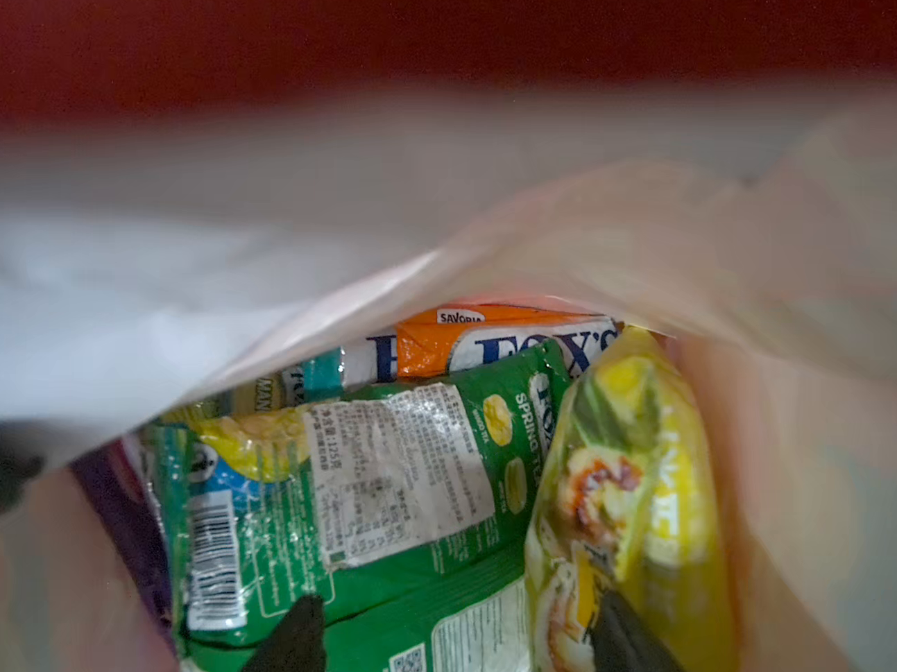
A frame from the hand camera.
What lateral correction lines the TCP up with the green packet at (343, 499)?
left: 0.035 metres
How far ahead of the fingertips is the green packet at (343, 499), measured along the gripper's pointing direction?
approximately 0.041 metres
